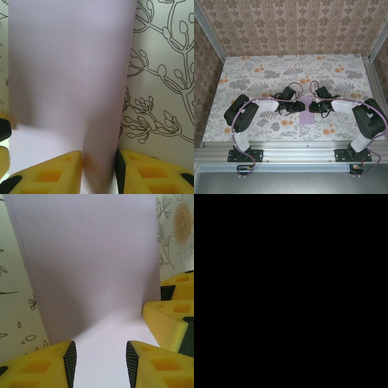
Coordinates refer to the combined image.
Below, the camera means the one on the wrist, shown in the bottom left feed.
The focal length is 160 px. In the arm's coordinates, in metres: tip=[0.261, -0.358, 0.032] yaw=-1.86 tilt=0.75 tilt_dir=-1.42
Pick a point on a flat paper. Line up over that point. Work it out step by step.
Flat paper: pixel (88, 264)
Where the gripper would land: (85, 338)
Error right in the picture ≈ 0.003 m
Error up in the picture ≈ 0.048 m
Picture right, in the arm's axes = (cos(yaw), sin(yaw)) = (cos(-1.86), sin(-1.86)) = (-0.285, -0.958)
Picture up, in the arm's axes = (-sin(yaw), cos(yaw)) = (0.958, -0.285)
Move = error right × picture right + error up × picture up = 0.003 × (-0.285, -0.958) + 0.048 × (0.958, -0.285) = (0.045, -0.017) m
Target = tip + move = (0.261, -0.358) + (0.045, -0.017) = (0.306, -0.375) m
Length of the move = √(0.045² + (-0.017)²) = 0.048 m
Lined up to begin with (within 0.02 m)? 0.048 ≥ 0.02, so no
